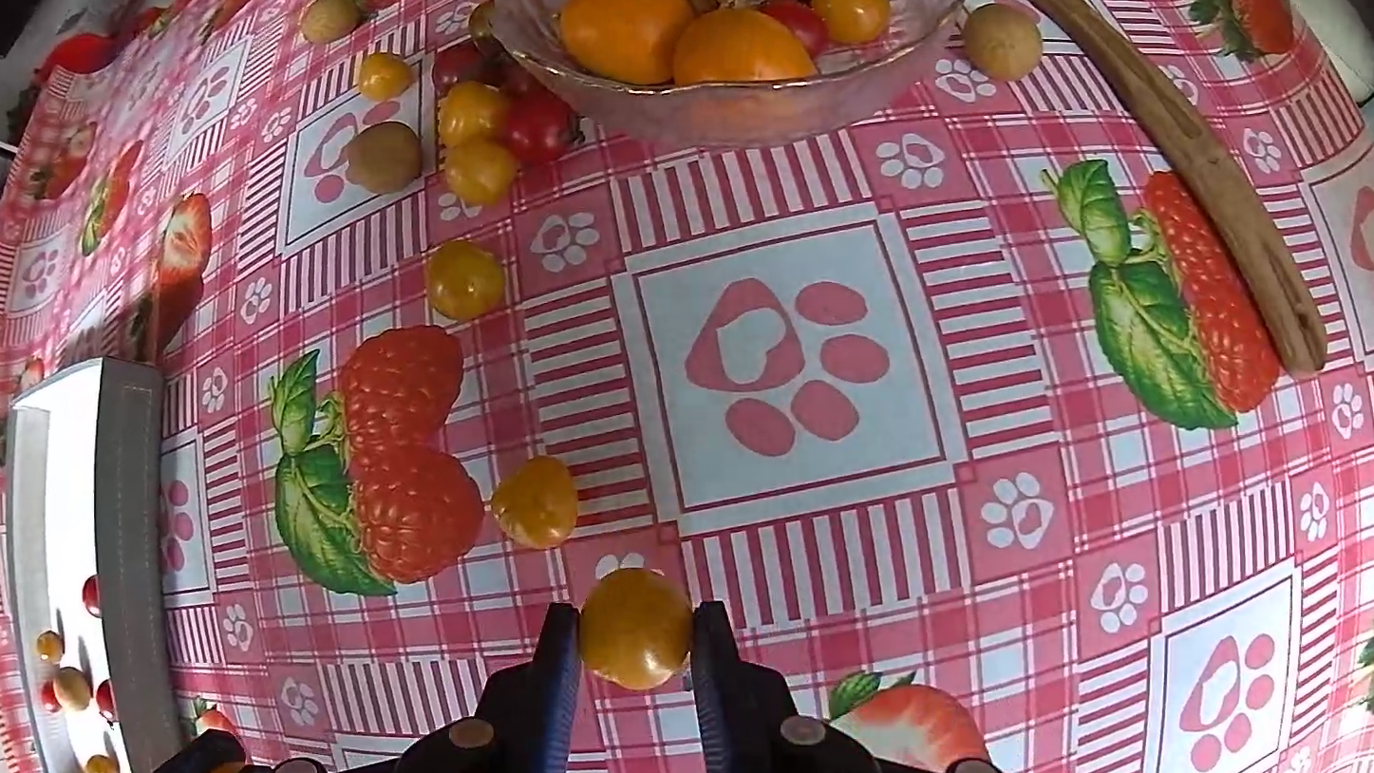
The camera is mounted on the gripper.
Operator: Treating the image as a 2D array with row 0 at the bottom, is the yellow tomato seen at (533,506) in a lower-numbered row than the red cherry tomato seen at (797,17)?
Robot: Yes
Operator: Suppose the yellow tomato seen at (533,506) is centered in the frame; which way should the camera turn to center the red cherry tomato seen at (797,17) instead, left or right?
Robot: Right
